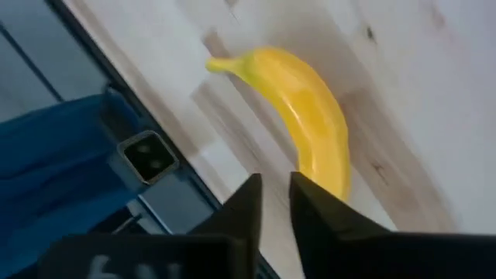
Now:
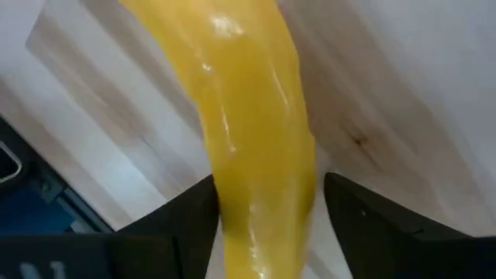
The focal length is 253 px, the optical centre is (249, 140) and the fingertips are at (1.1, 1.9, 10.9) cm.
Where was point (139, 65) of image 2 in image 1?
[259, 116]
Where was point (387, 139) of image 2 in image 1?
[393, 170]
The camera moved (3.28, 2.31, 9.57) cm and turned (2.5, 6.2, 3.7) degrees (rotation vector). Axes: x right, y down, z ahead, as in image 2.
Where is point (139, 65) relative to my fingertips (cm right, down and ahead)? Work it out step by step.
In image 1: (259, 116)
Lens distortion: small
Without the rotation = (259, 116) rotated by (-2.5, -6.2, -3.7) degrees = (230, 127)
Parallax in x = 230 - 139 = 91 px
Pixels from centre = 230 - 249 = -19 px
Depth = (focal length · move right - pixels from centre · move ahead) / parallax = (253 · 3.28 - (-19) · 9.57) / 91 = (829.84 - (-181.83)) / 91 = 1011.67 / 91 = 11.1 cm
Right of the camera = (x - centre x) · depth / focal length = (139 - 249) · 11.1 / 253 = -4.8 cm
Down from the camera = (y - centre y) · depth / focal length = (65 - 140) · 11.1 / 253 = -3.3 cm
Offset = (right, down, depth) - fingertips = (-4.8, -3.3, 11.1) - (1.1, 1.9, 10.9) = (-5.9, -5.2, 0.2) cm
Between the fingers? no
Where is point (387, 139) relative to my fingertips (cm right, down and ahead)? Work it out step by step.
In image 1: (393, 170)
Lens distortion: small
Without the rotation = (393, 170) rotated by (-2.5, -6.2, -3.7) degrees = (361, 171)
Parallax in y = 171 - 139 = 32 px
Pixels from centre = 171 - 140 = 31 px
Depth = (focal length · move down - pixels from centre · move ahead) / parallax = (253 · 2.31 - 31 · 9.57) / 32 = (584.43 - 296.67) / 32 = 287.76 / 32 = 9.0 cm
Right of the camera = (x - centre x) · depth / focal length = (387 - 249) · 9.0 / 253 = 4.9 cm
Down from the camera = (y - centre y) · depth / focal length = (139 - 140) · 9.0 / 253 = 0.0 cm
Offset = (right, down, depth) - fingertips = (4.9, 0.0, 9.0) - (1.1, 1.9, 10.9) = (3.8, -1.9, -1.9) cm
Between the fingers? no
